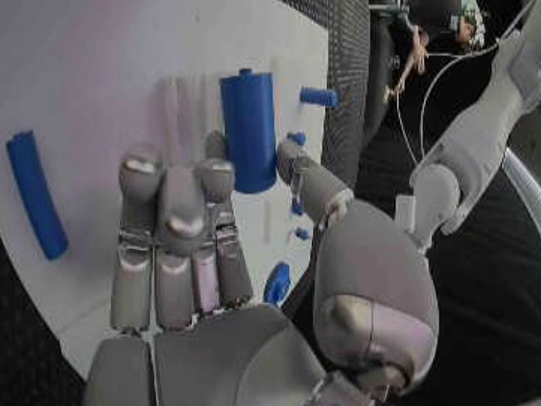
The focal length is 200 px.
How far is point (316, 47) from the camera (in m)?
0.26
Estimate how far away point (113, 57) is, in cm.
8.5
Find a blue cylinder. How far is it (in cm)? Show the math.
Location: (246, 99)
Edge pixels: (226, 132), (274, 129)
Size in the image = sqrt((274 - 226)**2 + (132 - 129)**2) = 48 px
Real size ~ 3.0 cm
Depth = focal length * real size / size in the image = 200 * 3.0 / 48 = 12.5 cm
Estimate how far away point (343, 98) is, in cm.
39.3
